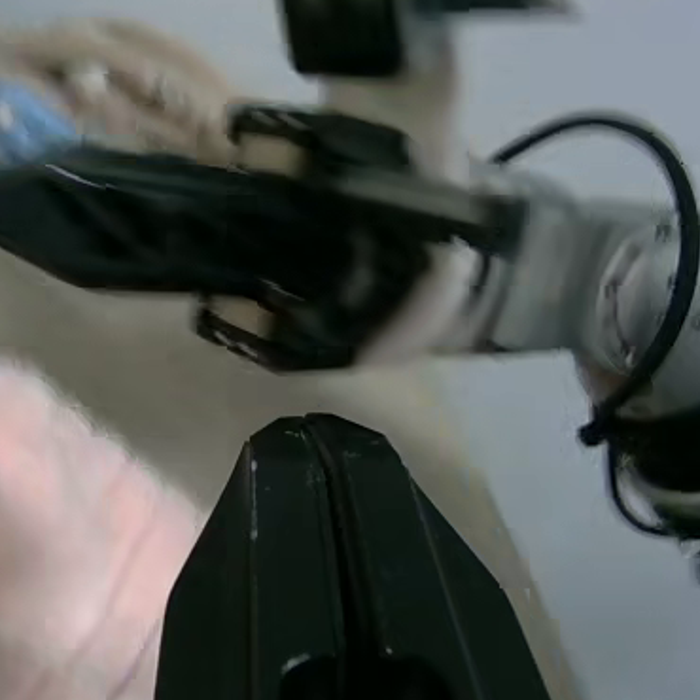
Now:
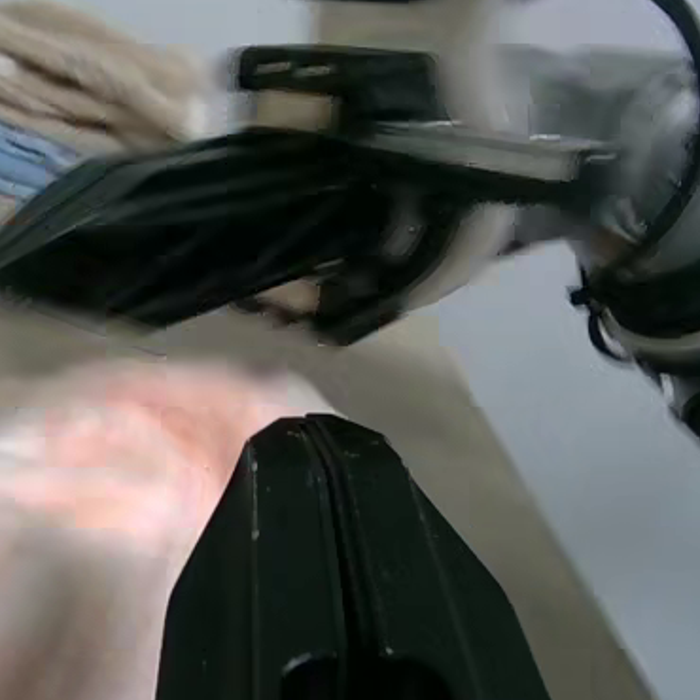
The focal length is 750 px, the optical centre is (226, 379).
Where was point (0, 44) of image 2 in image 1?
[95, 58]
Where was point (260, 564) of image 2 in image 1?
on the gripper
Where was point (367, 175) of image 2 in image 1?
moved
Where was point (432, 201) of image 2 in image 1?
moved
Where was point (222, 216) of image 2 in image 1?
moved
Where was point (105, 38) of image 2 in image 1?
[194, 71]
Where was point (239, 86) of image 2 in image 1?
moved
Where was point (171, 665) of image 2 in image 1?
on the gripper
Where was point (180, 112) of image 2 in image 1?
hidden
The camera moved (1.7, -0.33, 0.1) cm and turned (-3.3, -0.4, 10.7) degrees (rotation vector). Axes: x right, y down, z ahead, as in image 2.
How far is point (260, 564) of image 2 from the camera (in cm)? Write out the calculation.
Same point in image 1: it moves with the camera, so can't triangulate
Depth ≈ 6.4 cm
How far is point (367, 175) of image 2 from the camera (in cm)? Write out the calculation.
Same point in image 1: it moved, so can't triangulate
Depth ≈ 15.9 cm
